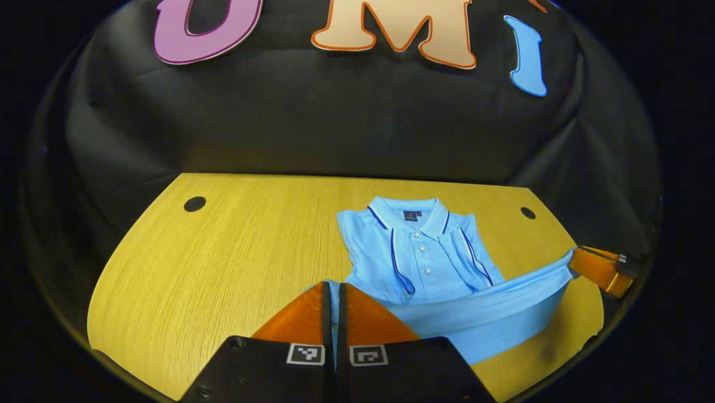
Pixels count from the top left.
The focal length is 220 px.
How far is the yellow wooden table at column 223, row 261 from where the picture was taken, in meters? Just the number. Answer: 0.276
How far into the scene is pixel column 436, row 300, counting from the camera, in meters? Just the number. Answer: 0.260
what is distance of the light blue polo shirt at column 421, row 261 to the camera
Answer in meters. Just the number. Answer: 0.316
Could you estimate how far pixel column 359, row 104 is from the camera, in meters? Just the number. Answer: 0.382
